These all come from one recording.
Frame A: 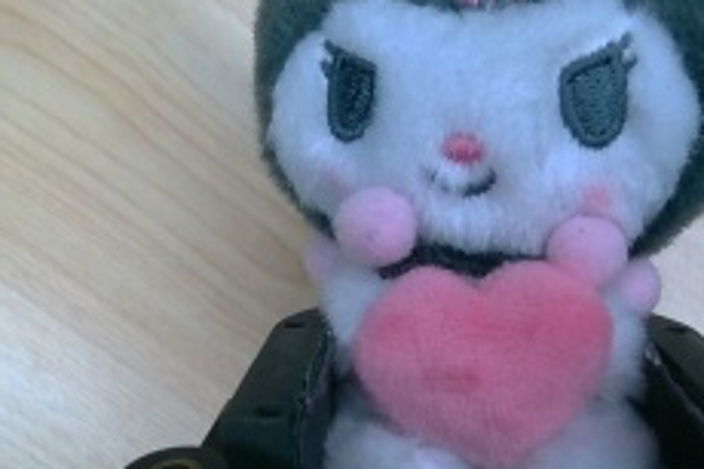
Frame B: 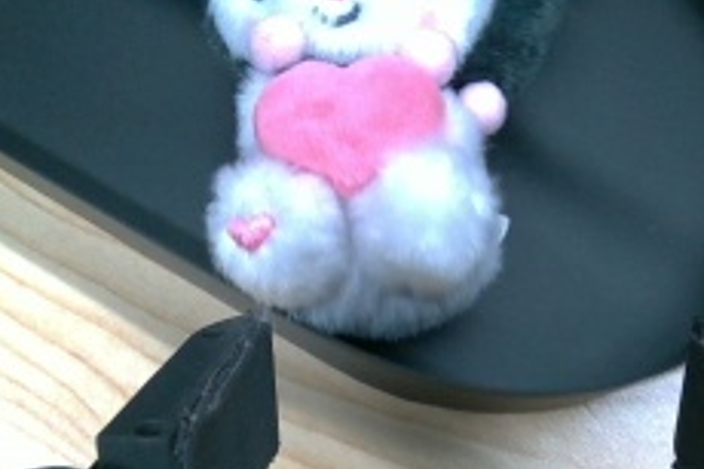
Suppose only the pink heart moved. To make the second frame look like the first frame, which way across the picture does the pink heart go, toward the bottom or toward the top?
toward the bottom
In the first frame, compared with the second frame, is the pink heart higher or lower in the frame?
lower
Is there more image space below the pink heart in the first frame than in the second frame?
no
